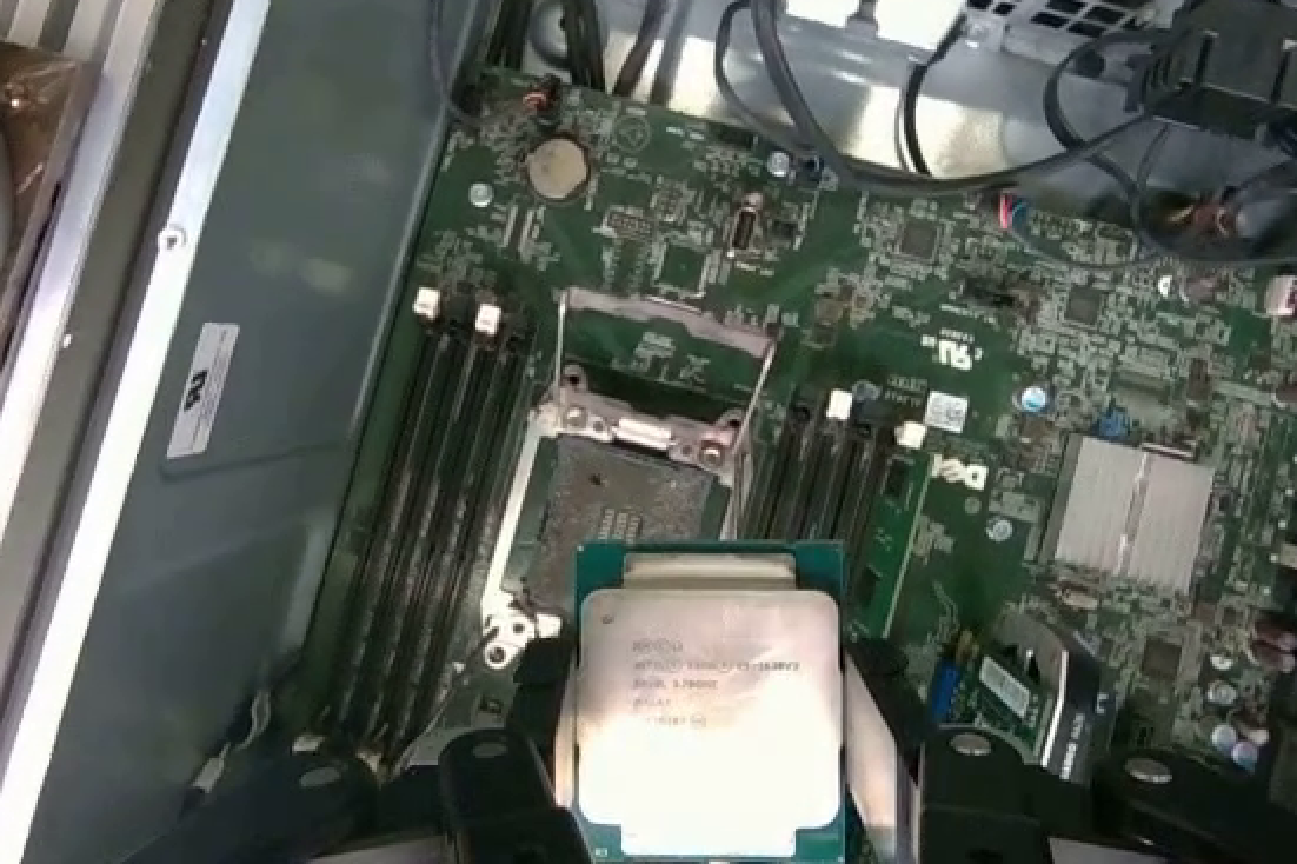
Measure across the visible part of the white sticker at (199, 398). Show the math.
Physical size ~ 3.0 cm
Opposite edges: (185, 455), (220, 323)
Apparent size = sqrt((220 - 185)**2 + (455 - 323)**2) = 137 px
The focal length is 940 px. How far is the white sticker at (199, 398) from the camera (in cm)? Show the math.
Distance = focal length * physical size / apparent size = 940 * 3.0 / 137 = 20.6 cm
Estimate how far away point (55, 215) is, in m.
0.342
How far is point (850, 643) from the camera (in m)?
0.150
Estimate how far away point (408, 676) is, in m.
0.305
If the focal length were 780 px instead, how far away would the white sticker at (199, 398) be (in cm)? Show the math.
Distance = focal length * physical size / apparent size = 780 * 3.0 / 137 = 17.1 cm
